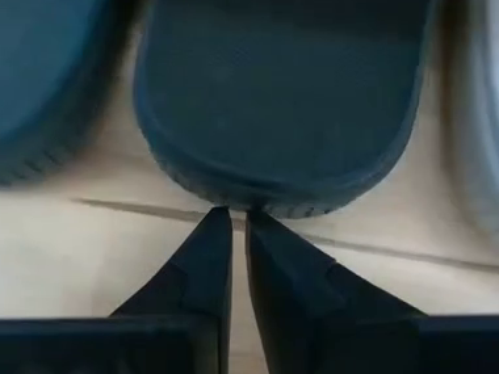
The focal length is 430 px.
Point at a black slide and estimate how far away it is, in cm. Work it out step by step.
Position in the image: (282, 57)
Opposite edges: (149, 27), (421, 78)
Size in pixels = √((421 − 149)² + (78 − 27)²) = 277 px
Actual size ≈ 7.2 cm
Distance = focal length × actual size / size in pixels = 430 × 7.2 / 277 = 11.2 cm
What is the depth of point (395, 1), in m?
0.112
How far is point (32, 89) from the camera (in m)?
0.118
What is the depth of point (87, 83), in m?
0.123
